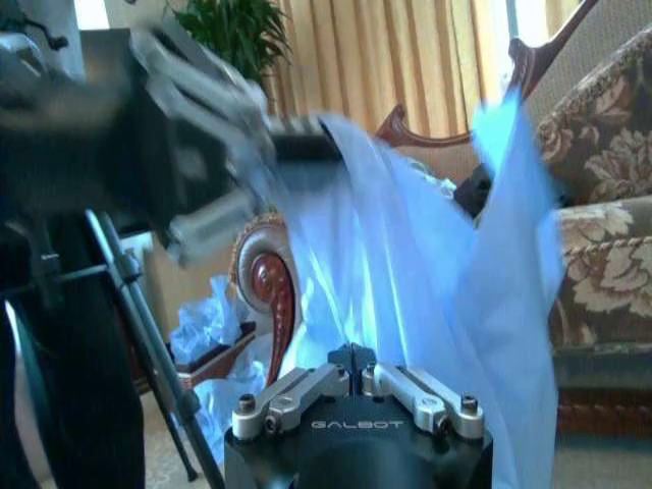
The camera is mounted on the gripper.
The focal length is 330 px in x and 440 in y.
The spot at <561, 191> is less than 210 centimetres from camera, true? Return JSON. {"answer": true}
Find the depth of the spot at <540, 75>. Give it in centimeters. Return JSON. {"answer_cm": 153.4}
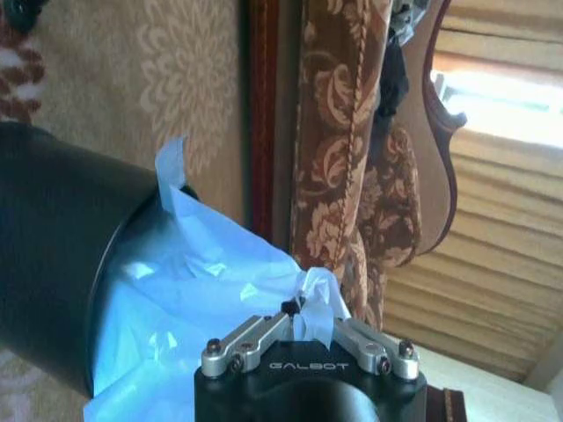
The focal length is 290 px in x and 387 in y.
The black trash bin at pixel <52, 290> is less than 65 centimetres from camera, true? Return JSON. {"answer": true}
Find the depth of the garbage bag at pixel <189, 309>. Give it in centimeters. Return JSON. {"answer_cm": 23.3}
